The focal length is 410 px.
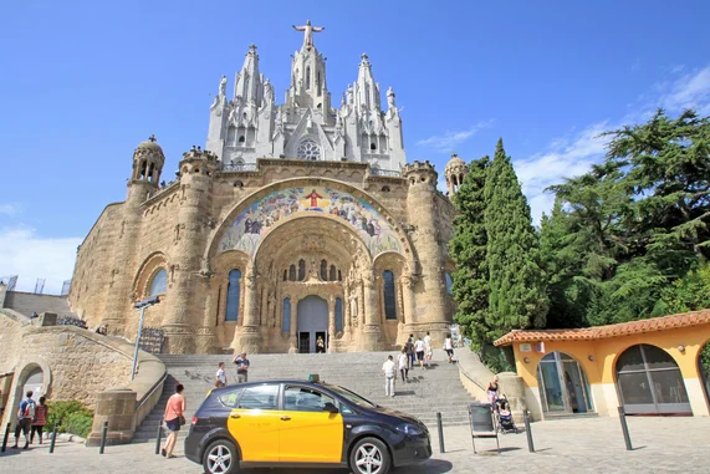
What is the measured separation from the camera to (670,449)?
6907mm

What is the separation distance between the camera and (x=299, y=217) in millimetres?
23174

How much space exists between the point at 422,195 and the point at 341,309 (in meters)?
8.07

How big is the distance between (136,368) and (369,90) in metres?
40.8

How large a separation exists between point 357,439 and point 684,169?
20.7m

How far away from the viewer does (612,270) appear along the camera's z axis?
59.6ft

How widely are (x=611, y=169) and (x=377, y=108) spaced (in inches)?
1142

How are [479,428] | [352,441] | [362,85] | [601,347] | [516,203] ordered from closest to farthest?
[352,441], [479,428], [601,347], [516,203], [362,85]

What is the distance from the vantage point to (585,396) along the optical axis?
44.2 feet

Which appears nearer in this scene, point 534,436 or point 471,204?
point 534,436

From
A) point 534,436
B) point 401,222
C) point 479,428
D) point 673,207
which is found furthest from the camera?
point 401,222

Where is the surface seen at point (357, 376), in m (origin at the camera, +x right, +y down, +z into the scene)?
(0.08, 4.90, 14.56)

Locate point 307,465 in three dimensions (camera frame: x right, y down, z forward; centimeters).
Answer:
(-67, 321, 581)

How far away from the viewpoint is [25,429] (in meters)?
10.4

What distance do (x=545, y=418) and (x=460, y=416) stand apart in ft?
9.09

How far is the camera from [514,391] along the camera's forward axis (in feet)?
37.8

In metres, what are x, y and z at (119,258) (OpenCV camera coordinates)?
(-13.78, 1.23, 24.17)

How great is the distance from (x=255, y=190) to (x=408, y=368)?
13340mm

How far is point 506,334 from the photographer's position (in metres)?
14.3

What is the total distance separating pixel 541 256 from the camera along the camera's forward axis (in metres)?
15.1

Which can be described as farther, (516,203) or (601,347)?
(516,203)

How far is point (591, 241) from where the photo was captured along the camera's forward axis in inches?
736

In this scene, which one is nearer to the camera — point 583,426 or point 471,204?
point 583,426
